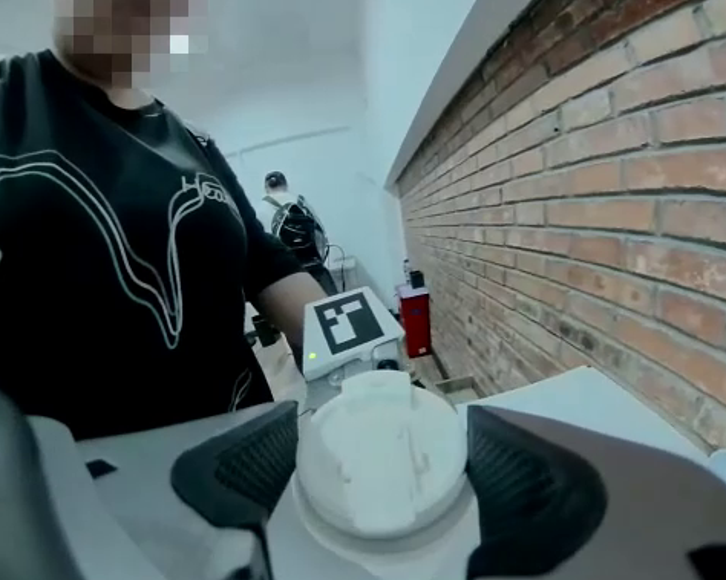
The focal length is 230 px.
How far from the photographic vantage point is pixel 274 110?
2.037 meters

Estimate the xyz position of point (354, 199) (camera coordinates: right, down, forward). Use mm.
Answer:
(-95, -917, 2255)

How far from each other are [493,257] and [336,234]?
6.222 feet

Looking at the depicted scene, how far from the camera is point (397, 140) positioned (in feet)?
3.403

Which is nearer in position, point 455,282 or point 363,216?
point 455,282

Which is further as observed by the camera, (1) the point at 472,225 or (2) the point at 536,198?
(1) the point at 472,225

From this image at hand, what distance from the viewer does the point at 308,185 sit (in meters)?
2.236

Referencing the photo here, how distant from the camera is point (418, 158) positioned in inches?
48.24

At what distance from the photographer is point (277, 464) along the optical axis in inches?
2.96

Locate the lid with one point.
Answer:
[382, 464]

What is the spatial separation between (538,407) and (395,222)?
7.024 ft

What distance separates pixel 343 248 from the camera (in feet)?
7.760

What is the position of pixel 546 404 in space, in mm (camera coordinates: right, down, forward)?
(272, 177, 266)

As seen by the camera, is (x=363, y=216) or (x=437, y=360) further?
(x=363, y=216)

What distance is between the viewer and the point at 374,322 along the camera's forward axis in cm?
20.1

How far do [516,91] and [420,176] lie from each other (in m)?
0.968

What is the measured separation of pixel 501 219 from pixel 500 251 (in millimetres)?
94

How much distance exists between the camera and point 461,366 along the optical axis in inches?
42.34
